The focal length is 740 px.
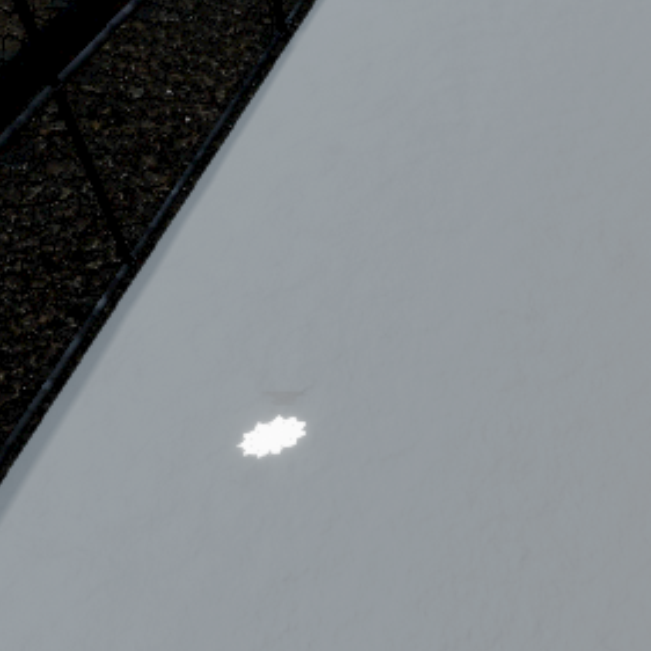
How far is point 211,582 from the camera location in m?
2.80

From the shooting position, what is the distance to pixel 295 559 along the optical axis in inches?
112

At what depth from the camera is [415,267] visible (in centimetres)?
362

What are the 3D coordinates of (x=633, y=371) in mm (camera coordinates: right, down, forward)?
(1495, 222, 3482)

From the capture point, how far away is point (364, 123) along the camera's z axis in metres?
4.19

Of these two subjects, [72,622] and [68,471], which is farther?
[68,471]

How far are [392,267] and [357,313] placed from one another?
0.34 meters

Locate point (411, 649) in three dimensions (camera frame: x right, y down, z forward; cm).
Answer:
(32, 111, 277)

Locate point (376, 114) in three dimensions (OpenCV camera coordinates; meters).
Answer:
(0.30, -1.24, 4.23)

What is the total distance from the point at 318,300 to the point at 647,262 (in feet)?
6.00

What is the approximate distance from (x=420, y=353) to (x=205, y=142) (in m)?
1.71

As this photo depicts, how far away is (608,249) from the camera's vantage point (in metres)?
3.93

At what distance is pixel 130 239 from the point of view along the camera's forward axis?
377cm

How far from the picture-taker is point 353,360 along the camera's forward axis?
130 inches

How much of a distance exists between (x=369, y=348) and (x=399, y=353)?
14cm

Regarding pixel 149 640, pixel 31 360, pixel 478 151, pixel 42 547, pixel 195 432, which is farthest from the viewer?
pixel 478 151

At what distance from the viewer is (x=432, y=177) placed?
3.96 m

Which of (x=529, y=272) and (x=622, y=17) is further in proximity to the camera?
(x=622, y=17)

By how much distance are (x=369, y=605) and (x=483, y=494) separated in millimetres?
645

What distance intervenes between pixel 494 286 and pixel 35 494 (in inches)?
85.1

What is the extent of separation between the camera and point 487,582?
9.67 ft

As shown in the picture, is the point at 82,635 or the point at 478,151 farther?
the point at 478,151

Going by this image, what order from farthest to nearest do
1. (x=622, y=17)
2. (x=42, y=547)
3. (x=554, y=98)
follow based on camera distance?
(x=622, y=17), (x=554, y=98), (x=42, y=547)
